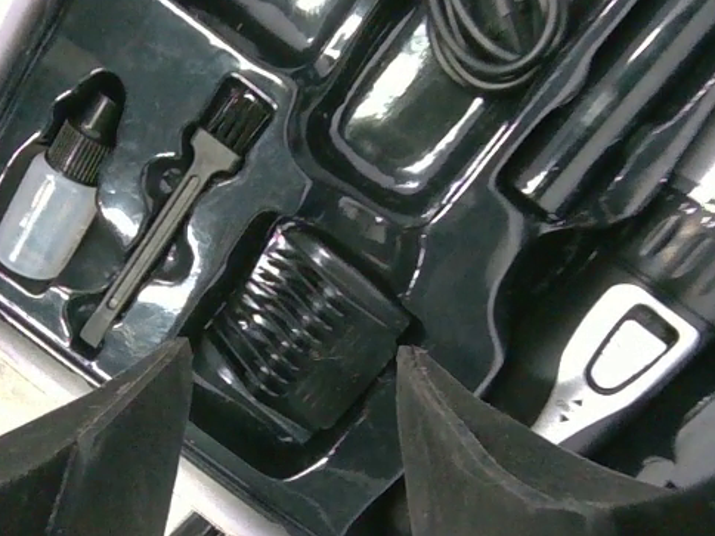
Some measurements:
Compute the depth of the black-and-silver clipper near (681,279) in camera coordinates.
150 millimeters

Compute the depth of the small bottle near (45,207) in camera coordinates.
163 millimeters

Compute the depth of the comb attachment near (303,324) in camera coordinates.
164 millimeters

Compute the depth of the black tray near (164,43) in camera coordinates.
151 millimeters

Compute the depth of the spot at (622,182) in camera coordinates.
149 millimeters

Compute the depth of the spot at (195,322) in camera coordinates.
166 millimeters

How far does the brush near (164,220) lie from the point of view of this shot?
161 millimeters

